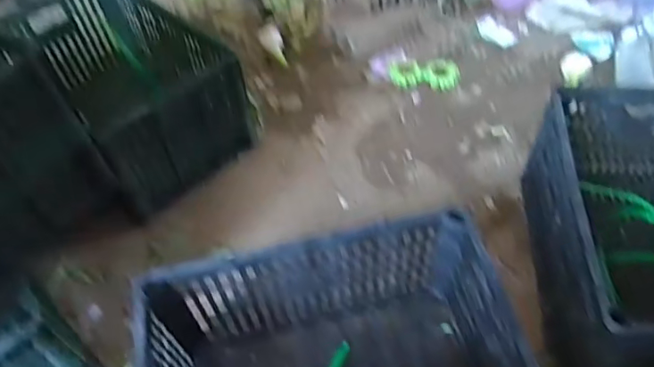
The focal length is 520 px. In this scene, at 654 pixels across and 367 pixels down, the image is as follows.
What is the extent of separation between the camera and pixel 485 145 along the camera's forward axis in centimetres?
112.5

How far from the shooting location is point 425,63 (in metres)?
1.315

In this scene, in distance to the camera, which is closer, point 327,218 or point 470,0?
point 327,218

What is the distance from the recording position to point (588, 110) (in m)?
0.933

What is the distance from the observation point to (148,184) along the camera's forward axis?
1.010 m

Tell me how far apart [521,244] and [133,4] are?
958 millimetres

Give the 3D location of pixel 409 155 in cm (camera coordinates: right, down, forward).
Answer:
(17.9, -5.9, 111.8)

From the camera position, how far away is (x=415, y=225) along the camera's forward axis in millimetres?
721

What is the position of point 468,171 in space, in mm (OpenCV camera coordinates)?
(299, -24, 1076)

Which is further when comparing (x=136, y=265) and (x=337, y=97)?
(x=337, y=97)

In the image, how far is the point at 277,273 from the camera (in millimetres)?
721

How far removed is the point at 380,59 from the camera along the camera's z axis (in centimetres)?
131.5

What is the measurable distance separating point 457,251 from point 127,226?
63.5 centimetres

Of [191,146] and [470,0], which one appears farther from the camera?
[470,0]

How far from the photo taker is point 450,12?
4.748 feet

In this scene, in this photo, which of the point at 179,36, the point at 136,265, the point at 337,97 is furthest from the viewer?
the point at 337,97

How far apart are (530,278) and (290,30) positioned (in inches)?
36.91

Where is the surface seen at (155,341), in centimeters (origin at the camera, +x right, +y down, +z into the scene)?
(-21.6, 20.3, 67.5)

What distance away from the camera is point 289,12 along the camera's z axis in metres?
1.538

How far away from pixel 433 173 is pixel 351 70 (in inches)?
14.82

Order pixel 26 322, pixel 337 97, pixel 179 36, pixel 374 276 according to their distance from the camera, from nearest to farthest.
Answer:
1. pixel 26 322
2. pixel 374 276
3. pixel 179 36
4. pixel 337 97

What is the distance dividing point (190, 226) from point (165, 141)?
178mm

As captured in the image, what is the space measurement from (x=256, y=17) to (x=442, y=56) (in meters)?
0.538
